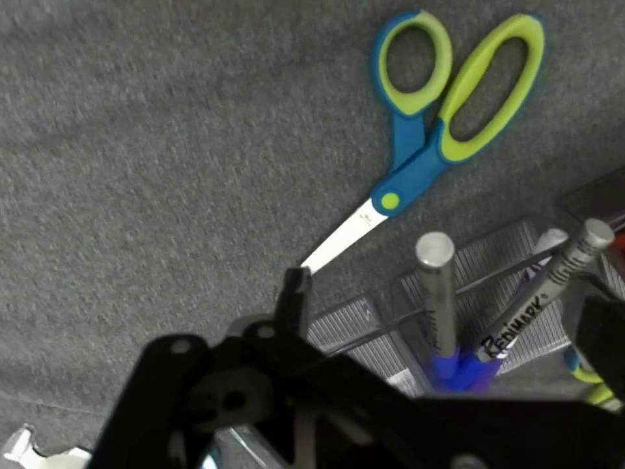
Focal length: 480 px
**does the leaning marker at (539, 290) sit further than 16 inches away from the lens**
no

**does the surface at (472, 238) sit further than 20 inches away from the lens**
no

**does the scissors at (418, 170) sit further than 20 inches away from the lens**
no

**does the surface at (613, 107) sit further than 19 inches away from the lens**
no

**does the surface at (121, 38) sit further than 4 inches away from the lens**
yes

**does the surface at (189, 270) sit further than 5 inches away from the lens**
yes

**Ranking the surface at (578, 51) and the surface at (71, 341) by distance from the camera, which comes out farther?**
surface at (71, 341)

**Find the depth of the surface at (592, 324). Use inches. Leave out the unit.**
5.4

